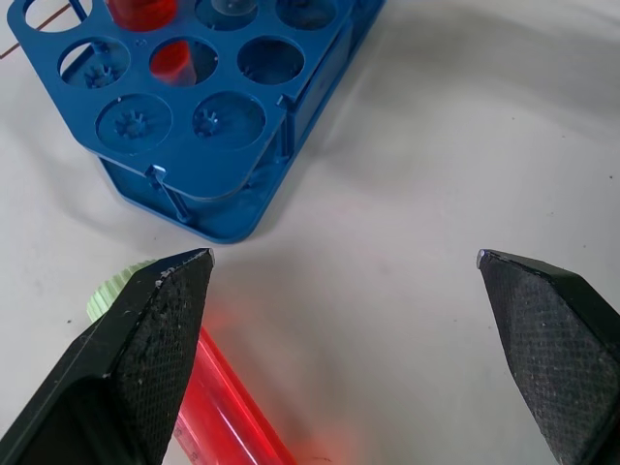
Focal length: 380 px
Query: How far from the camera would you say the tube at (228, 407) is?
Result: 5.0 inches
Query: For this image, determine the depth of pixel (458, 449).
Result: 5.6 inches
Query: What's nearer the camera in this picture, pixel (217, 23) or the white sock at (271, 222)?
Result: I'd need a view that shows the white sock, and this one doesn't.
